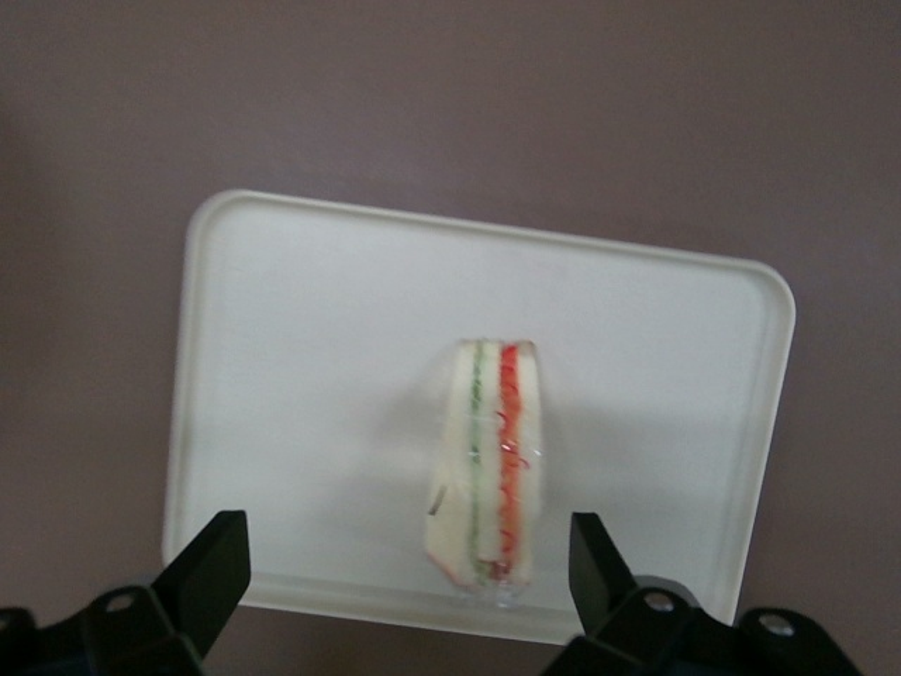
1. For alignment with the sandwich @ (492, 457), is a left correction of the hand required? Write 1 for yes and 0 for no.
0
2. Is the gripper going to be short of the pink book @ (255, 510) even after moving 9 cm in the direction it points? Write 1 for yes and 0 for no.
No pink book visible.
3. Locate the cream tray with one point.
(311, 396)
